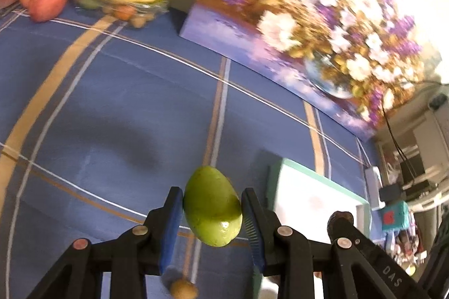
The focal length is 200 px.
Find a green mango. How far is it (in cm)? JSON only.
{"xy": [212, 205], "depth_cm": 10.7}
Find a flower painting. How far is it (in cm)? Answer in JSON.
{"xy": [294, 3], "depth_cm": 25.7}
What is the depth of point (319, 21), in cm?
27.2
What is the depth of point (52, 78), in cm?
19.3
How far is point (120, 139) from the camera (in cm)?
20.6
